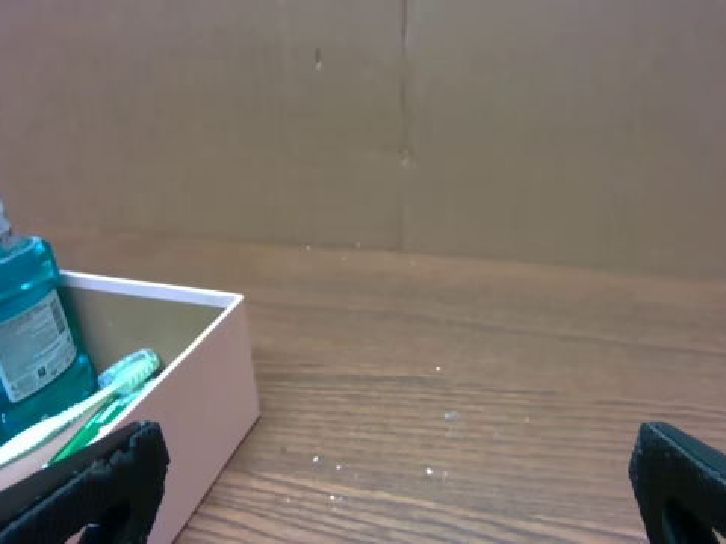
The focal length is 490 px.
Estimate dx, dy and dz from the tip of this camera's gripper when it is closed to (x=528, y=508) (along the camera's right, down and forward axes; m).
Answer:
(0.095, 0.109, 0.197)

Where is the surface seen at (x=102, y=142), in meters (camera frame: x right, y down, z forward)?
(-0.346, -0.172, 0.669)

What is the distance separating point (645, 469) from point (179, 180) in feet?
2.198

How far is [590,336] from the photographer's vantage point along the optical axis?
45.6cm

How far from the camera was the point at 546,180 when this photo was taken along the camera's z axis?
0.550 meters

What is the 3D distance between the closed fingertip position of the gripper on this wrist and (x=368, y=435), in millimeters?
269

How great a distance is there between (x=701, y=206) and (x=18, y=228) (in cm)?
90.5

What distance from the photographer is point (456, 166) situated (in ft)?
1.872

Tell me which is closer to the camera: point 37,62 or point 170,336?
point 170,336

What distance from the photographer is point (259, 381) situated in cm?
40.8

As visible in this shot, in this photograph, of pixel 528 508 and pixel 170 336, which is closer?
pixel 528 508

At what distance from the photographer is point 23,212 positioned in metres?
0.755

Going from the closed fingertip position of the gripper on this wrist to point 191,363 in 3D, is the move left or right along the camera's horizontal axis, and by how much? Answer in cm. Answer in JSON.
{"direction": "left", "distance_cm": 9.9}

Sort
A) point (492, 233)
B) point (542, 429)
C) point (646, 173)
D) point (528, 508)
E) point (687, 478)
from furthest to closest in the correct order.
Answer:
point (492, 233), point (646, 173), point (542, 429), point (528, 508), point (687, 478)

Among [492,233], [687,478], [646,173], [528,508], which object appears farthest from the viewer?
[492,233]

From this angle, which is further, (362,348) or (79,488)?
(362,348)

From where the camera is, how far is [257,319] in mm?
496

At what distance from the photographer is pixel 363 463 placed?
32.8 centimetres

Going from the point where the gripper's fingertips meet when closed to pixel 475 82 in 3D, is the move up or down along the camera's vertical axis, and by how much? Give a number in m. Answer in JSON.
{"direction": "up", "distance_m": 0.241}

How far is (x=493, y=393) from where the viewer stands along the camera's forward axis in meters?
0.386

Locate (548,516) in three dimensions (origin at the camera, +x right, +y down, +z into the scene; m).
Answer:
(0.111, 0.146, 0.286)

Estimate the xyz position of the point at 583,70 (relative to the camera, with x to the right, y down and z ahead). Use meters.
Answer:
(0.229, -0.210, 0.493)

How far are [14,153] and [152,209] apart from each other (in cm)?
21.1

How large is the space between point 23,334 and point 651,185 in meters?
0.590

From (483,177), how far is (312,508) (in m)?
0.408

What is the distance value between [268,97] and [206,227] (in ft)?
0.676

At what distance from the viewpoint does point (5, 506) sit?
0.065 meters
